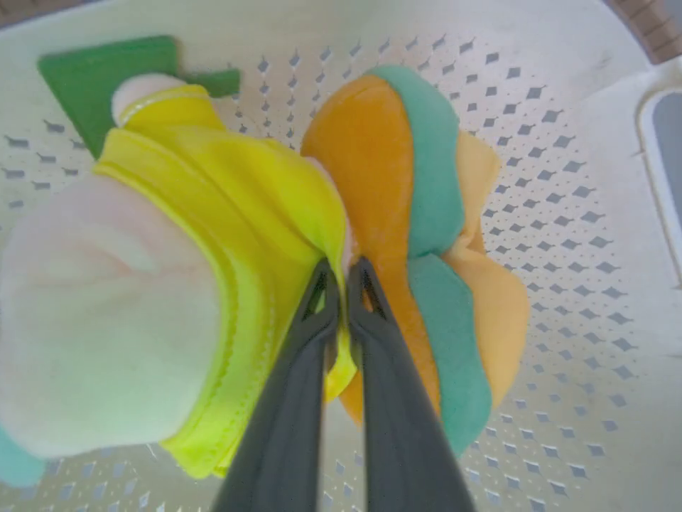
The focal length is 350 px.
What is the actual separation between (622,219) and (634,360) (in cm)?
7.4

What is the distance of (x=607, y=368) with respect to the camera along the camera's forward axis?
0.592 feet

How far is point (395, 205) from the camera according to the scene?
0.11 metres

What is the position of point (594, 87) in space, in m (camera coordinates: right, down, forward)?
(0.107, -0.072, 0.139)

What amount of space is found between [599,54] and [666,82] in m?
0.03

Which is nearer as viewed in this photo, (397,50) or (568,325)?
(397,50)

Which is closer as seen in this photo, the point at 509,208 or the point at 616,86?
the point at 616,86

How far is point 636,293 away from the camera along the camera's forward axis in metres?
0.17

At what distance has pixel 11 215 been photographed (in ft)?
0.42

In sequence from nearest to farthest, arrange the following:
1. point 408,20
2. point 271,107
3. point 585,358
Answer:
1. point 408,20
2. point 271,107
3. point 585,358

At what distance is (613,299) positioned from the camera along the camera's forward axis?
0.18 m

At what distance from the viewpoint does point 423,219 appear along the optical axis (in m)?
0.11

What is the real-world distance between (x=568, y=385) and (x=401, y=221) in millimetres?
162

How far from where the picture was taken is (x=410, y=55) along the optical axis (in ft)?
0.48

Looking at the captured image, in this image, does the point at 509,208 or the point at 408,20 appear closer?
the point at 408,20

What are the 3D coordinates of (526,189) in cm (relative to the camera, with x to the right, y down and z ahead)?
(10.4, -3.7, 19.1)

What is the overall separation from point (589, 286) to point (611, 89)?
0.10 metres

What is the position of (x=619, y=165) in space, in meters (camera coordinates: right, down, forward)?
(0.126, -0.041, 0.149)

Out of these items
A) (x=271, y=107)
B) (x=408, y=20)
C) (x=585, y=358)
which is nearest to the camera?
(x=408, y=20)

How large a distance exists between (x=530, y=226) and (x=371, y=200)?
13.2 cm

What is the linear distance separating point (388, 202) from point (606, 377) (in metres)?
0.17

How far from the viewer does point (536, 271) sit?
20.7 centimetres

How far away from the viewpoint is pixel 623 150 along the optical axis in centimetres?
14.5
